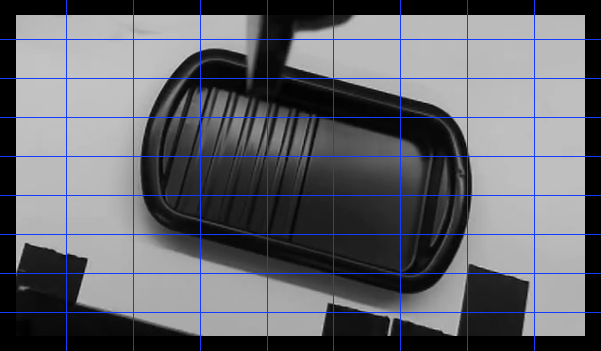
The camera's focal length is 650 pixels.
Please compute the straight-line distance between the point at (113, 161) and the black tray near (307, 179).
Approx. 6.3 inches.

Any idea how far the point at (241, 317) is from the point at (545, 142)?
Approx. 11.9 inches.

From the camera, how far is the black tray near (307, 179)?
Approx. 21.2 inches.

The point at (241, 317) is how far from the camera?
Approx. 20.0 inches.

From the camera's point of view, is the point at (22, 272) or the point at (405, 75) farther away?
The point at (405, 75).

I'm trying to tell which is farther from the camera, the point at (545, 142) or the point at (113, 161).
The point at (545, 142).

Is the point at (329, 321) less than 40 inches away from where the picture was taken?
Yes.

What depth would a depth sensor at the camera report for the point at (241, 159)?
Approx. 20.9 inches.

